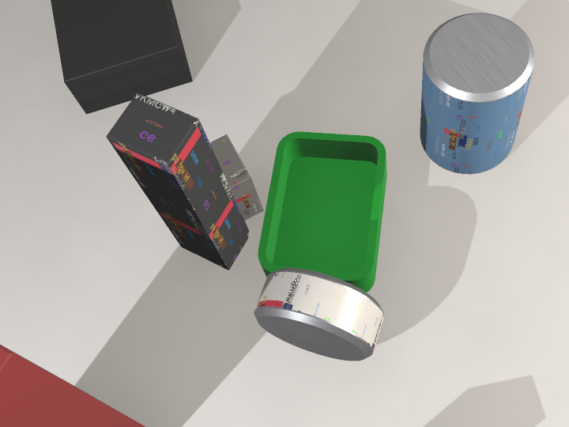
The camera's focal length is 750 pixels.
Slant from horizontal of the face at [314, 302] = 3°
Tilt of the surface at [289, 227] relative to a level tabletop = 0°
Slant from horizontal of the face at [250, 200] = 90°
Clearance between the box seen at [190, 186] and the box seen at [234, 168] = 4 mm
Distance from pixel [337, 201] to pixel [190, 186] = 159 mm
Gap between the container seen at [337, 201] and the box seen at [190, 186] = 17 mm
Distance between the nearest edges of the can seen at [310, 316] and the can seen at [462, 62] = 136 mm
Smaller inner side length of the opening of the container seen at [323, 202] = 73 mm
